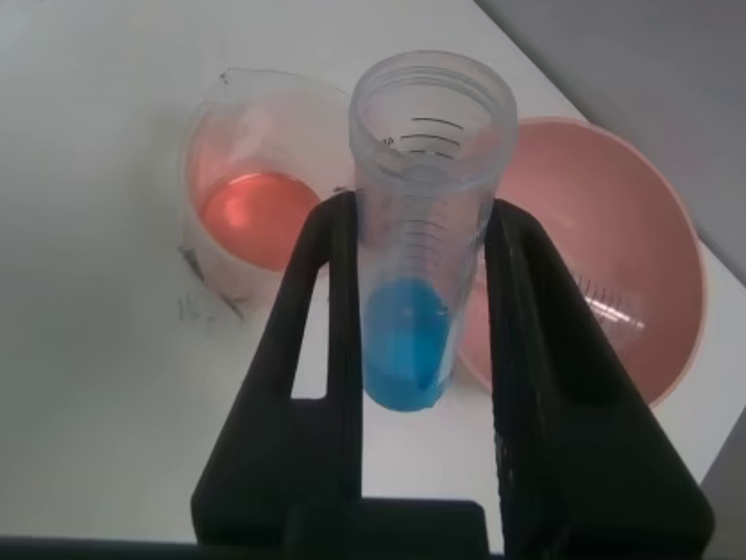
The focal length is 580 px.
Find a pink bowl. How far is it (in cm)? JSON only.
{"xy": [618, 222], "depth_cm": 31.9}
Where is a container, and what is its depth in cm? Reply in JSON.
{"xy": [251, 210], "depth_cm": 30.7}
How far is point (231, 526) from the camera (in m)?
0.067
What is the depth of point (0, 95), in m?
0.289
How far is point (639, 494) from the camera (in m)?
0.068
